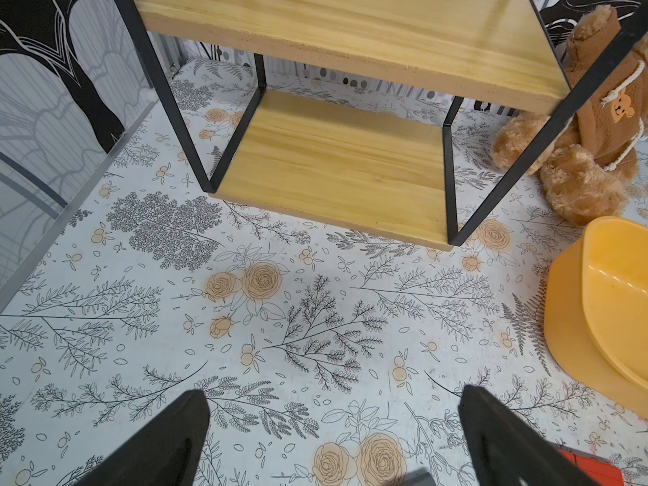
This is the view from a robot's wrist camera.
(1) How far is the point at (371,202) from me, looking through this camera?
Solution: 332 millimeters
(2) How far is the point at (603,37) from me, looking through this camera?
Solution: 310 millimeters
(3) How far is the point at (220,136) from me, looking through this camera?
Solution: 390 millimeters
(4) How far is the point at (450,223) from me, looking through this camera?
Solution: 319 millimeters
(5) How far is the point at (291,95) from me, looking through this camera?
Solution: 421 millimeters
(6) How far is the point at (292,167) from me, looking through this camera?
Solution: 350 millimeters
